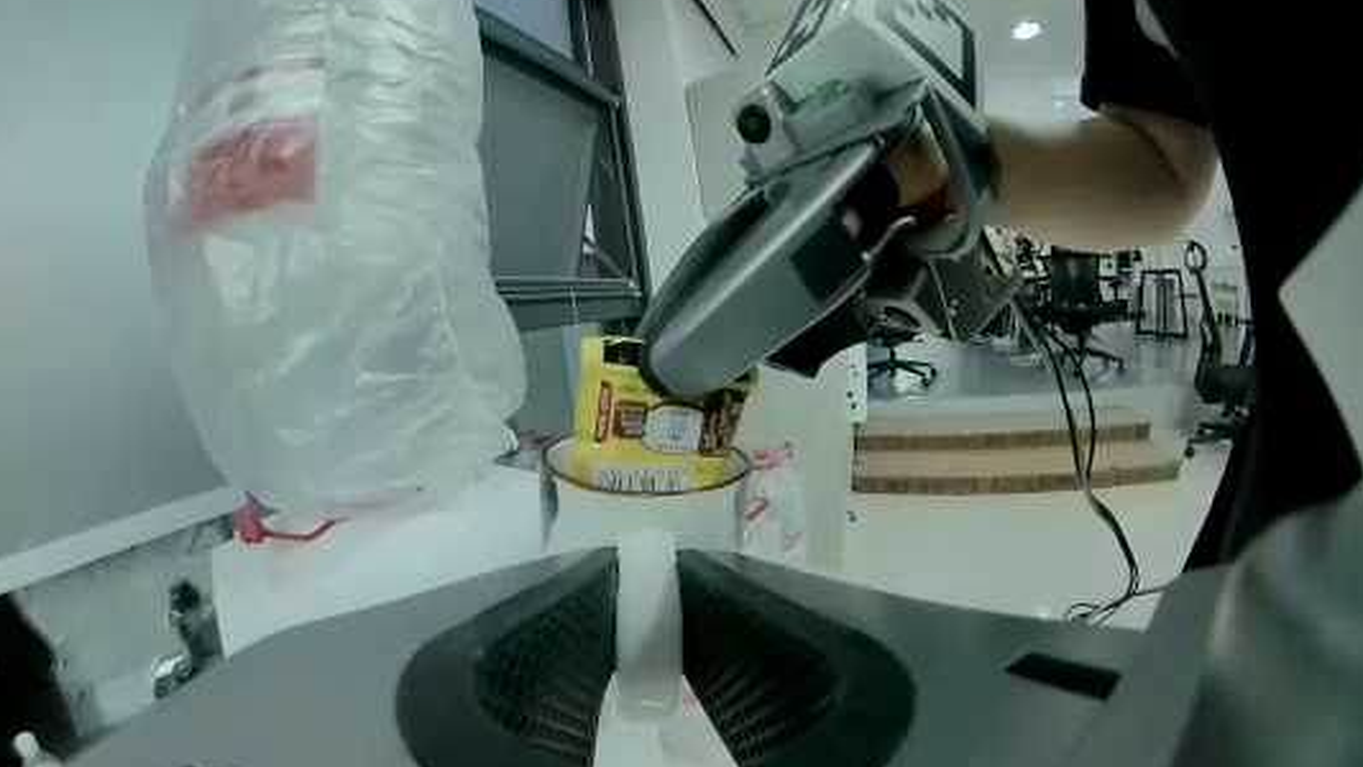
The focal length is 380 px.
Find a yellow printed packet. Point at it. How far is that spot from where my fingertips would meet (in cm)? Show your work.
Where the fingertips would meet: at (671, 541), depth ≈ 11.0 cm
Yellow printed packet: at (638, 438), depth ≈ 13.4 cm
Forward = object depth - fingertip depth = 13.4 - 11.0 = 2.4 cm
Right of the fingertips ≈ -1.0 cm
Down from the fingertips ≈ -2.7 cm
Distance = √(forward² + right² + down²) = √(2.4² + (-1.0)² + (-2.7)²) = 3.7 cm
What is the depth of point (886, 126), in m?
0.10
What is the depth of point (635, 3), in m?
1.60
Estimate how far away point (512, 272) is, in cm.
126.1
